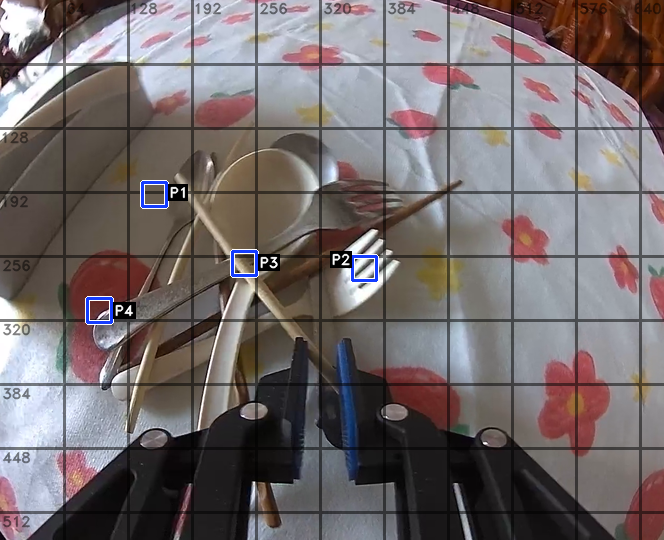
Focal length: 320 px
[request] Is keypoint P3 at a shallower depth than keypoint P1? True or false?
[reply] true
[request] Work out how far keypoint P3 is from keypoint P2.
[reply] 54 mm
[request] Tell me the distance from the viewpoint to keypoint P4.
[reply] 146 mm
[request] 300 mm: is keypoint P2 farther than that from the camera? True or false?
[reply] false
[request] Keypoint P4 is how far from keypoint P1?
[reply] 81 mm
